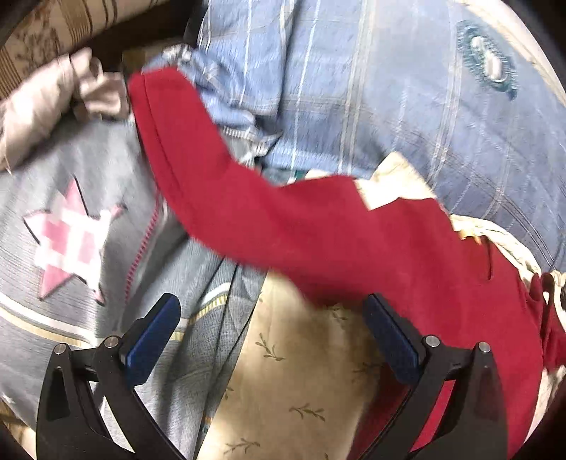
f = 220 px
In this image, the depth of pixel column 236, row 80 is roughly 24.4 cm.
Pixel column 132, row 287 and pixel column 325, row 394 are 16.0 cm apart.
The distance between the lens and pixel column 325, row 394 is 10.9 cm.
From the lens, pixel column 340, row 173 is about 30.2 cm away.
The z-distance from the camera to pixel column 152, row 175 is 16.8 cm.
